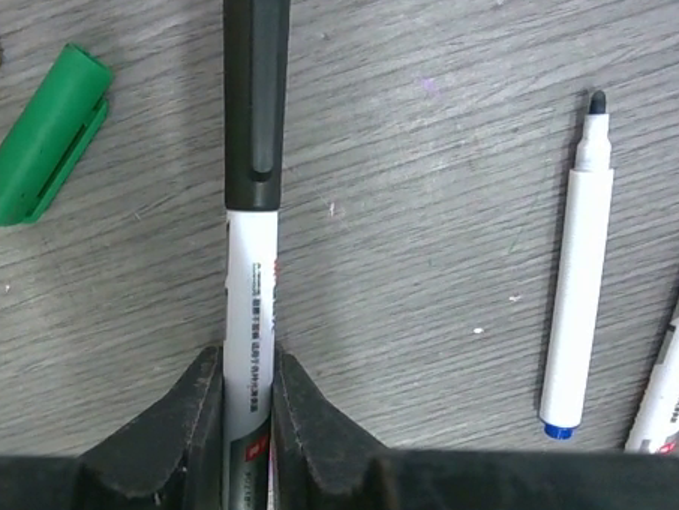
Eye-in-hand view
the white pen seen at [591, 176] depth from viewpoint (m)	0.131
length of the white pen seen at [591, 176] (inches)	3.4
